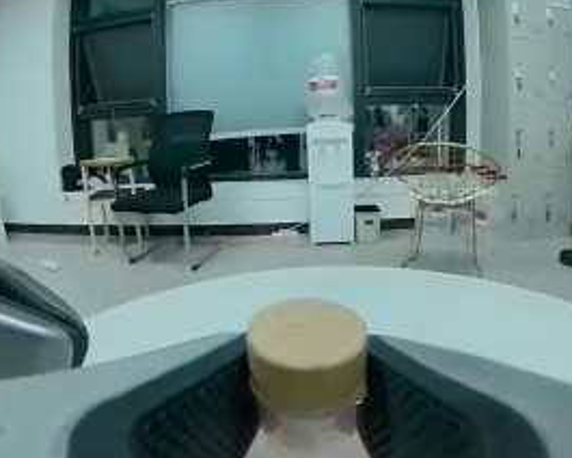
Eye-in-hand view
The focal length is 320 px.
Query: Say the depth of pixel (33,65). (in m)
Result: 2.31 m.
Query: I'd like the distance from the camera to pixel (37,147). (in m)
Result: 2.53 m.
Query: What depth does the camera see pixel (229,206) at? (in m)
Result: 2.58 m.
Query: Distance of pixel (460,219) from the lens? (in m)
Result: 2.23 m.
